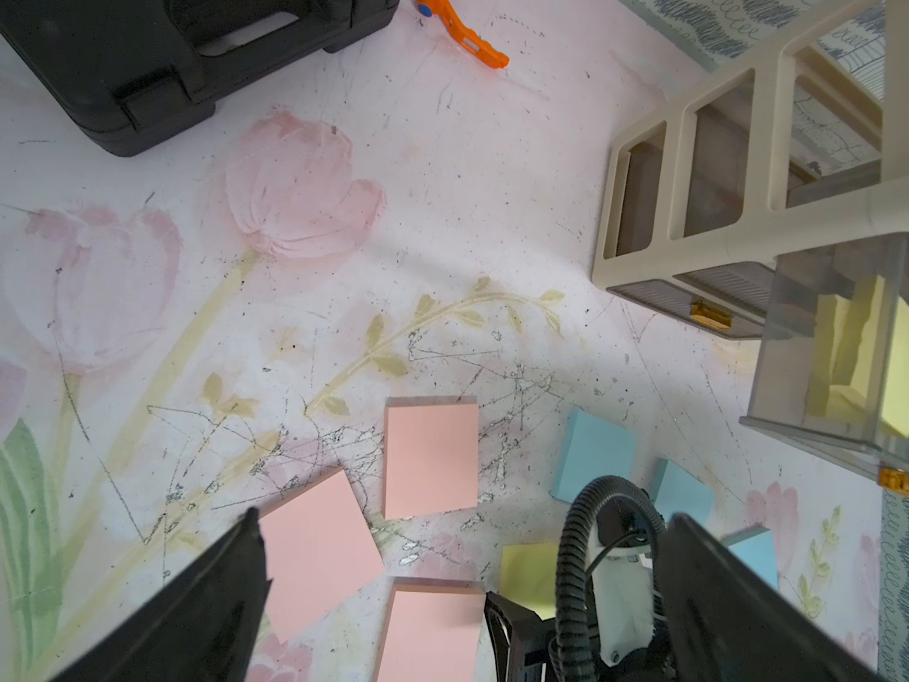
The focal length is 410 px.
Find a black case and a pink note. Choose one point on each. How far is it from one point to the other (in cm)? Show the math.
Black case: pixel (105, 23), depth ≈ 21.0 cm
Pink note: pixel (321, 550), depth ≈ 28.0 cm
Offset across the image ≈ 30.8 cm
Depth offset = 28.0 − 21.0 = 7.0 cm
Distance = √(offset across the image² + depth offset²) = √(30.8² + 7.0²) = 31.6 cm
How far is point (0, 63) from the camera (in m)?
0.24
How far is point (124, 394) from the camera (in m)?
0.25
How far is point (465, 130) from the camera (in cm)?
36.4
